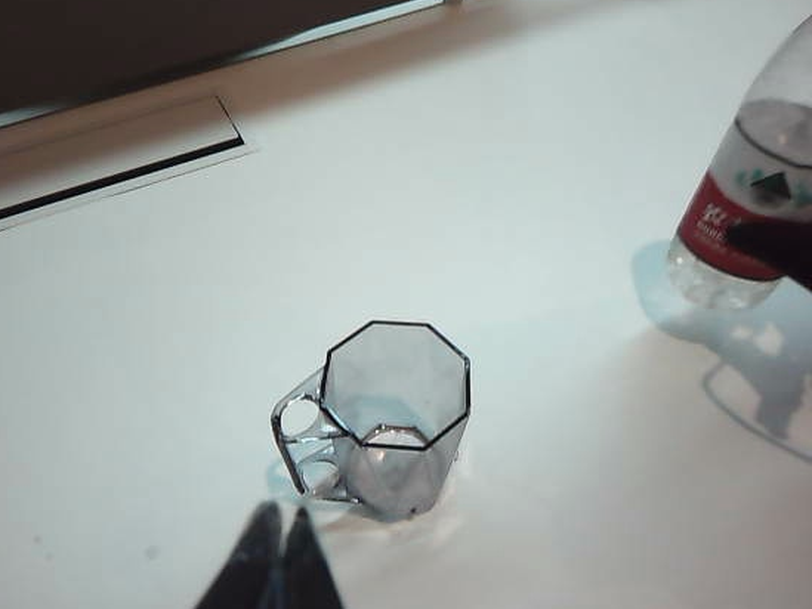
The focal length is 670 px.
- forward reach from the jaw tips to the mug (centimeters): 26.7
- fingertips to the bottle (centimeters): 36.4
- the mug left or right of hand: right
